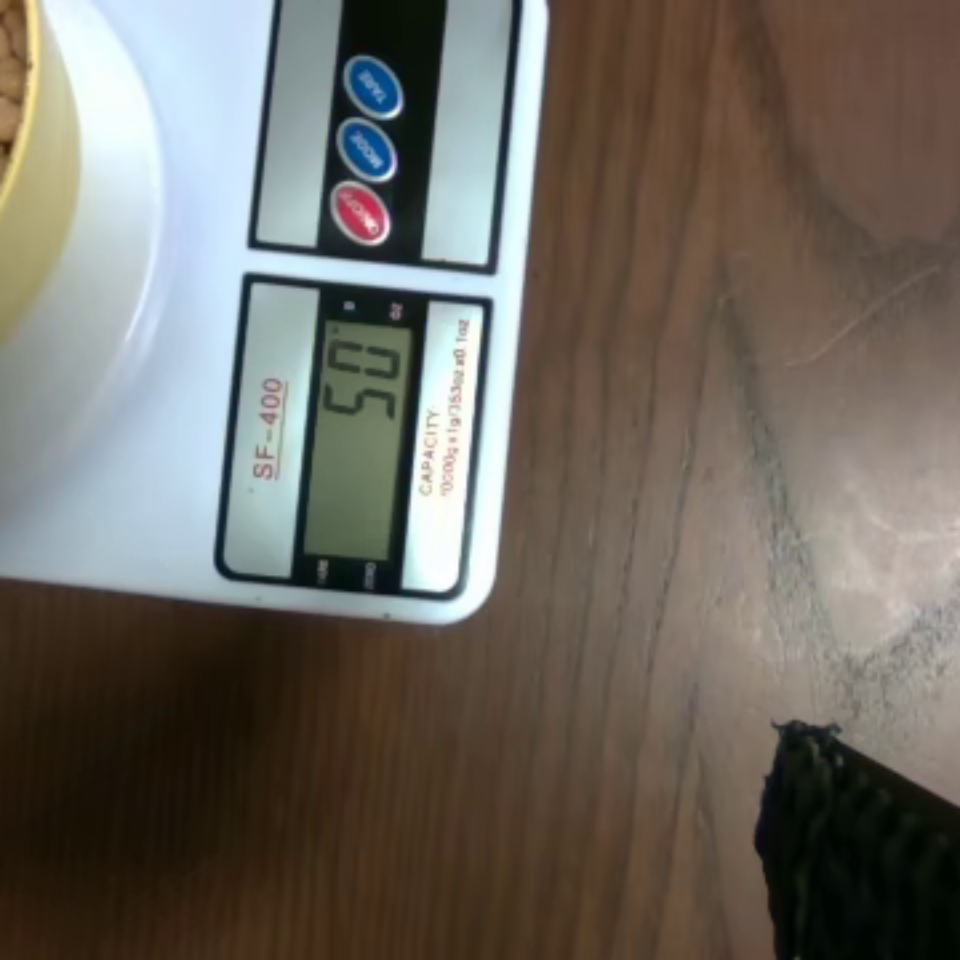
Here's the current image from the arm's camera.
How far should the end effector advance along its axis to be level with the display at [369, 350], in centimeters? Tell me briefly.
Roughly 11.9 centimetres.
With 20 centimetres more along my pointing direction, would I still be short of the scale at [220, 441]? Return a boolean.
False
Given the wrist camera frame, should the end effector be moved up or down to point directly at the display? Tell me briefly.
Up, toward the display.
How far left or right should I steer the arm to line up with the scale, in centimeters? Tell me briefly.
Probably 3.2 centimetres to the left.
